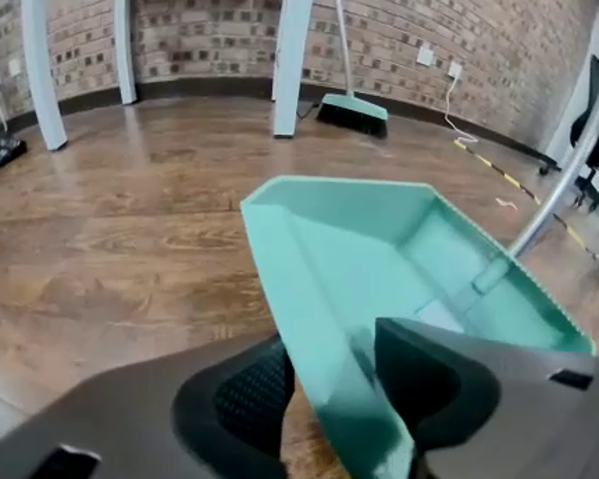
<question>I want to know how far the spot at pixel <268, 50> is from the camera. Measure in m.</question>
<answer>0.717</answer>
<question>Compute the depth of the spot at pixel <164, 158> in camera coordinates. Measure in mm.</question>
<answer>384</answer>
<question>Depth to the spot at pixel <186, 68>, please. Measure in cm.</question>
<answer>71.3</answer>
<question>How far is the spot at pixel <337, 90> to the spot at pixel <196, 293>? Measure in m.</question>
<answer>1.077</answer>
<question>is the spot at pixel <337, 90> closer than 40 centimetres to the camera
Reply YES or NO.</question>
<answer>NO</answer>
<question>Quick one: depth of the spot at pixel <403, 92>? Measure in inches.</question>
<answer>35.5</answer>
